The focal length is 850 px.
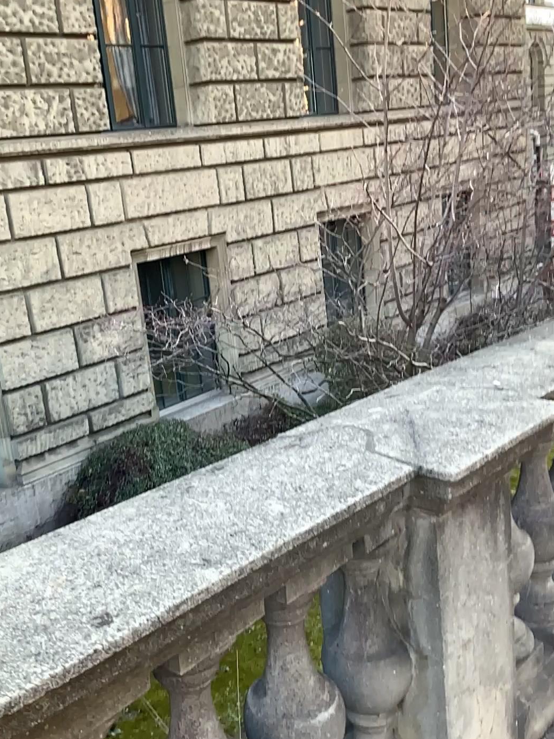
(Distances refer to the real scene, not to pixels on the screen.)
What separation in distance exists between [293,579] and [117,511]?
34 centimetres

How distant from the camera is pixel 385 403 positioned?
6.17 feet

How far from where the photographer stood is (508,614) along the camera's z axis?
2.09 meters

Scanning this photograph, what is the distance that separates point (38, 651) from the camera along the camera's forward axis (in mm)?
1010

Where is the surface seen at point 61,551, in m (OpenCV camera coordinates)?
(-0.32, 0.27, 1.27)

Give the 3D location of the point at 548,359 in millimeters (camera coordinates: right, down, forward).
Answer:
(705, -25, 2219)

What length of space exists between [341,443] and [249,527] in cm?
38

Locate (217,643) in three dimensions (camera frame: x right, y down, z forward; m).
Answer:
(-0.10, 0.45, 1.39)

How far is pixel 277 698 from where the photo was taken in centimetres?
161

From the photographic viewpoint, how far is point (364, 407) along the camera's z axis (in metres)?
1.87

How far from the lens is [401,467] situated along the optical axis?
5.01 ft

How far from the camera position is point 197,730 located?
1.44 m

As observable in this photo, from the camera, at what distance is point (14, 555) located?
1280mm

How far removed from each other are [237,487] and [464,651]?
2.44 feet

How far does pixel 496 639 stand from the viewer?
200 cm
